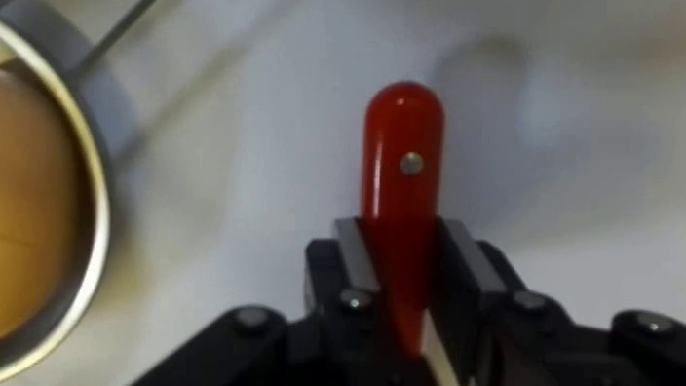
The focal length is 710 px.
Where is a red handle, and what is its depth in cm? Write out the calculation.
Location: (404, 121)
Endpoints: (360, 214), (436, 219)
Size in pixels = sqrt((436 - 360)^2 + (219 - 214)^2) = 76 px
True size ≈ 1.7 cm
Depth = focal length * true size / size in pixels = 710 * 1.7 / 76 = 15.9 cm
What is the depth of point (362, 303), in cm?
12.8
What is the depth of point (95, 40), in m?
0.17
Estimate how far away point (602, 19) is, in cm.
16.5
